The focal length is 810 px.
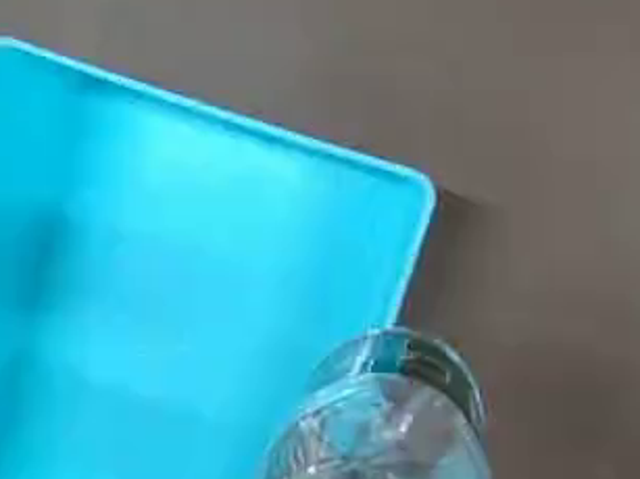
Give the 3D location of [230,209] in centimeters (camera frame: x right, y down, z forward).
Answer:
(-5.5, -1.8, 52.5)

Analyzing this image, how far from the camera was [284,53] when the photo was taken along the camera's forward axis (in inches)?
20.17

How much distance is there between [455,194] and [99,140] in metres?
0.227

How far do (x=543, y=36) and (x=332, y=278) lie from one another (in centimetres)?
19.8

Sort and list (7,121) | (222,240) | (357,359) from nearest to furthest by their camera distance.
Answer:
(357,359) → (7,121) → (222,240)

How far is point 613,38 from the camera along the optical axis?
488mm

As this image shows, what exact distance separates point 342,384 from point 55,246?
1.270ft

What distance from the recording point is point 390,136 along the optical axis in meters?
0.509

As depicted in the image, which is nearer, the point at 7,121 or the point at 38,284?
the point at 7,121

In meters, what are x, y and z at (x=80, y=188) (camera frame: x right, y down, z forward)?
(-0.151, -0.031, 0.535)

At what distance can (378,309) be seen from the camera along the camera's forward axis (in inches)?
20.31

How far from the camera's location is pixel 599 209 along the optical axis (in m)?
0.498

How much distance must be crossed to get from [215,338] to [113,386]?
0.252ft

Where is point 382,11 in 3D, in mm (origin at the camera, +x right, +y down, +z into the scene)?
(39, -138, 503)

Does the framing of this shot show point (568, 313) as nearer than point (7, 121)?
No

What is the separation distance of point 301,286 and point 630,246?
8.33 inches

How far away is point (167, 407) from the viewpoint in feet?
1.779

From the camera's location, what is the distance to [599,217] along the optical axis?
19.64 inches

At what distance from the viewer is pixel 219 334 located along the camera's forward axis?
53.3 cm

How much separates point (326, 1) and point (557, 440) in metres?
0.317

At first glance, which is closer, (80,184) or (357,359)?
(357,359)

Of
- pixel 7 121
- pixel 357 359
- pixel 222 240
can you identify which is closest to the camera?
pixel 357 359

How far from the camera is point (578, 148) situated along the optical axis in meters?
0.496
